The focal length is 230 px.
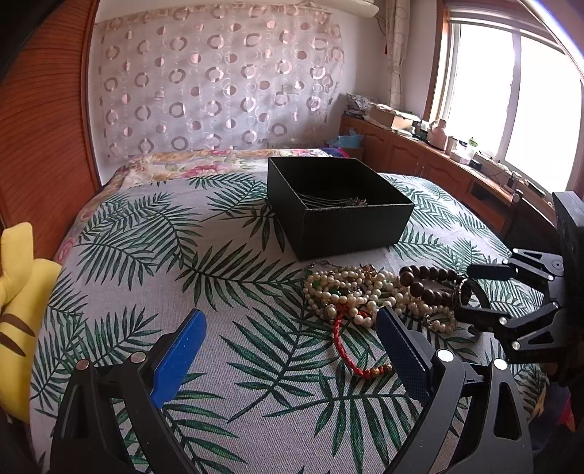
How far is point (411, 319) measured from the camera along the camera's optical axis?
16.8cm

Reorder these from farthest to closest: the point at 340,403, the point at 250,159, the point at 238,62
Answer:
the point at 238,62 → the point at 250,159 → the point at 340,403

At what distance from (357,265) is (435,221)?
20.1 cm

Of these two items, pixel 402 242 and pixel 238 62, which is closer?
pixel 402 242

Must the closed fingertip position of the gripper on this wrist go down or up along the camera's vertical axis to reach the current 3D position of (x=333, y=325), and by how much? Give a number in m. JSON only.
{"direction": "down", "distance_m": 0.023}

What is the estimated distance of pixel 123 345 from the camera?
121mm

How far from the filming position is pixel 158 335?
13.4 cm

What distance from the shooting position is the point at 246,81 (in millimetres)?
1521

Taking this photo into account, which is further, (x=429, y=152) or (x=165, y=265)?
(x=429, y=152)

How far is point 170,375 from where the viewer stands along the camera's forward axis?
6.6cm

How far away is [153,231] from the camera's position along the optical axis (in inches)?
8.67

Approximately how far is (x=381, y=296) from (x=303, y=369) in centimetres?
9.3

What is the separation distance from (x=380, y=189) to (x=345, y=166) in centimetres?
6.6

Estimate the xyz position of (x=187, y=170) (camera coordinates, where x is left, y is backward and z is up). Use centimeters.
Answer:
(54.0, -102.9, 40.2)

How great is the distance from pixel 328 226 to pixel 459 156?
1.474 meters

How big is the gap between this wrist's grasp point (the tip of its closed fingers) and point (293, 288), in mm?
53

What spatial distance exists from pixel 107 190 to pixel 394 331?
1.156 m

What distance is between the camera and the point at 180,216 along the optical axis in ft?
0.806

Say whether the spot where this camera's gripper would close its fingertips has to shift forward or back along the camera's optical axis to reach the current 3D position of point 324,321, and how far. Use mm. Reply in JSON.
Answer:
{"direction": "forward", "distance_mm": 32}

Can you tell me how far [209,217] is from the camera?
24.9cm

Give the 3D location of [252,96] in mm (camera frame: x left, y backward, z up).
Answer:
(346, -1626, 1339)

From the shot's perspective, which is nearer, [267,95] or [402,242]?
[402,242]

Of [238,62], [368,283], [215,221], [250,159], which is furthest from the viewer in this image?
[238,62]

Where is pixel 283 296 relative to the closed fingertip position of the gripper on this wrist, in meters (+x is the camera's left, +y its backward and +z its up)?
(0.006, -0.046, -0.004)

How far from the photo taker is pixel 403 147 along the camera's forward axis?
54.80 inches

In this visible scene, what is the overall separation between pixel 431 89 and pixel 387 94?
18.53 inches

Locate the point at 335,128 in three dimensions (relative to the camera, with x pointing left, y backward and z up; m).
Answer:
(-0.454, -2.045, 1.225)
